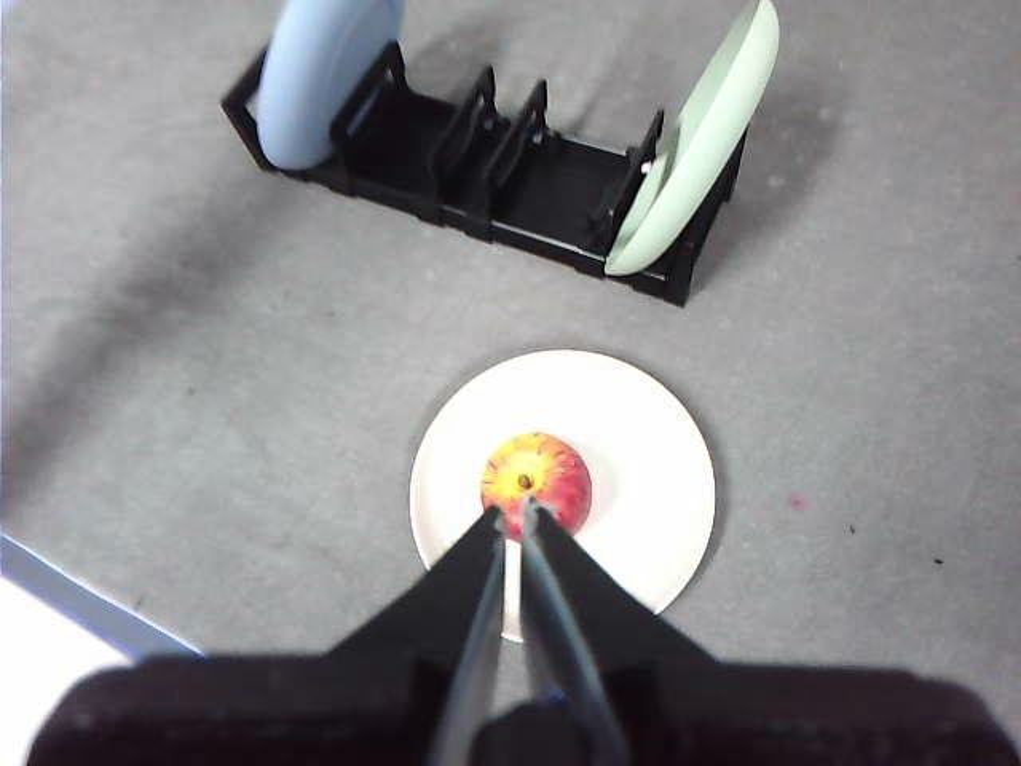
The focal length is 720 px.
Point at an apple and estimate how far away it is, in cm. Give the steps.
Location: (536, 463)
Edges: (482, 491), (588, 478)
Size in pixels = √((588 − 482)² + (491 − 478)²) = 107 px
Actual size ≈ 6.8 cm
Distance = focal length × actual size ÷ size in pixels = 720 × 6.8 ÷ 107 = 45.8 cm
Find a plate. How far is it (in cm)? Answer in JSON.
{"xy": [640, 442], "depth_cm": 51.0}
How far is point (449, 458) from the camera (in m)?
0.509
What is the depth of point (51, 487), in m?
0.544
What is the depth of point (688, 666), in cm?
5.9
